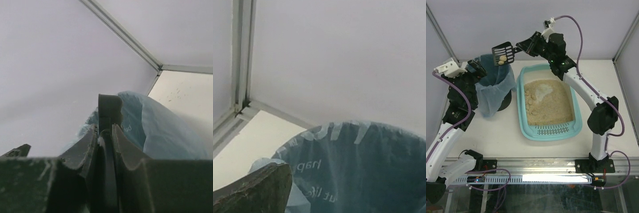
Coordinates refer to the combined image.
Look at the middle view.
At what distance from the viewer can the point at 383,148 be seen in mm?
371

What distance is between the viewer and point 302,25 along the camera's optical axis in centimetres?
63.2

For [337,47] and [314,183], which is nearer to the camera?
[314,183]

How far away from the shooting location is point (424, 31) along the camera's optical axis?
1.767 feet

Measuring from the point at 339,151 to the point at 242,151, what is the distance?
1.105 feet

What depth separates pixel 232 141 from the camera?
0.662 metres

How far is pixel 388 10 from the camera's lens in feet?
1.789

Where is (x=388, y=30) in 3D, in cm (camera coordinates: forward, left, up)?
(56.5, -12.5, 13.6)

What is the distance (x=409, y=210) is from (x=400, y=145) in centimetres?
8.1

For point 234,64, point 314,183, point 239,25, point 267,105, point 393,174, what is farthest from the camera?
point 267,105

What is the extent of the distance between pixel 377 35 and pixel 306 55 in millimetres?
160

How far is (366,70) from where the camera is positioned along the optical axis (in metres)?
0.626

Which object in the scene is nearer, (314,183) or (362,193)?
(314,183)

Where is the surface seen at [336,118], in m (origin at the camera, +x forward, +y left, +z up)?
(0.722, -0.041, -0.029)

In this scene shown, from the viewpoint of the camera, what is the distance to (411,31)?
548 mm

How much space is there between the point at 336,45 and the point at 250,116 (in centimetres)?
26.7

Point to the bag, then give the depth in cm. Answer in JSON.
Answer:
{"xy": [383, 209], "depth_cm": 40.8}

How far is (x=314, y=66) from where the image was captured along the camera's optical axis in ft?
2.199
